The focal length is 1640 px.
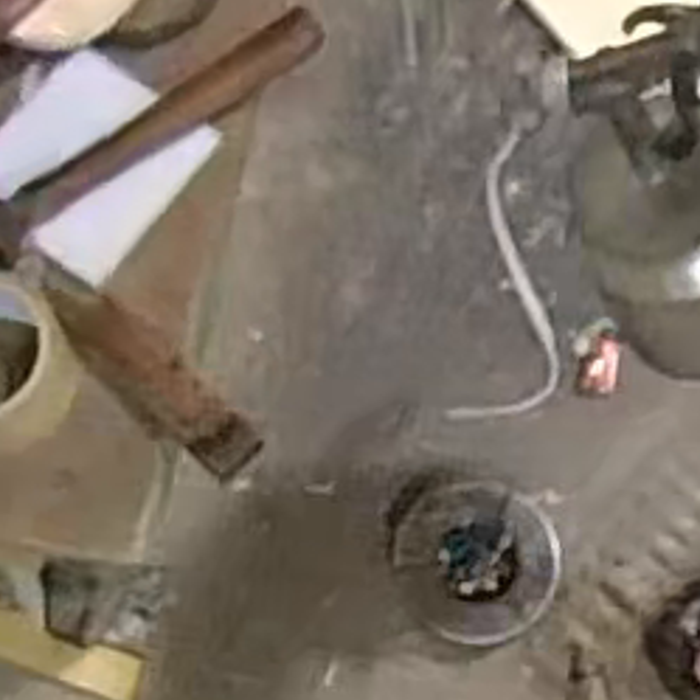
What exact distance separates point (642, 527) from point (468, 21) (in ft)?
1.354

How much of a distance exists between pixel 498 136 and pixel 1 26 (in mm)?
389

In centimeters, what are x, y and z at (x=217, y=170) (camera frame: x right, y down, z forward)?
(-8.1, -11.0, 101.5)

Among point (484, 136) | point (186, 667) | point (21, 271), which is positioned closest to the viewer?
point (21, 271)

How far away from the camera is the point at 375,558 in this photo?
1.109 m

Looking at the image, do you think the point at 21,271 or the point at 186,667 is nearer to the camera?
the point at 21,271

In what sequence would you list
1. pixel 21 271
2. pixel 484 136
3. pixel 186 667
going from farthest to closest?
pixel 484 136, pixel 186 667, pixel 21 271

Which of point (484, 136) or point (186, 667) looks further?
point (484, 136)

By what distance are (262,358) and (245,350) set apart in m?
0.014

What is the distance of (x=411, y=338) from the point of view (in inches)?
45.93

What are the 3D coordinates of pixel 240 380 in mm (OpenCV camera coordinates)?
(-77, 22, 1155)

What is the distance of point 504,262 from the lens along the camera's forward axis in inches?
47.20

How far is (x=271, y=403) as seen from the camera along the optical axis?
1.149 meters

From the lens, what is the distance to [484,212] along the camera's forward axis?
1223 mm

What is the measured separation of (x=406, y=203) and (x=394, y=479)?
0.215 m

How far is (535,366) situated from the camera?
1.163m

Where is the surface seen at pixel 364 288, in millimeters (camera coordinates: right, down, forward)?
(10, -44, 1176)

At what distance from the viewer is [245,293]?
3.808ft

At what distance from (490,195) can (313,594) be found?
32.8cm

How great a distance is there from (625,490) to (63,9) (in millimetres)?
490

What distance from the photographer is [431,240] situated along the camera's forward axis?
120.5cm

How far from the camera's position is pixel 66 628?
3.398ft

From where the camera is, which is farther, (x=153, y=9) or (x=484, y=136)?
(x=484, y=136)
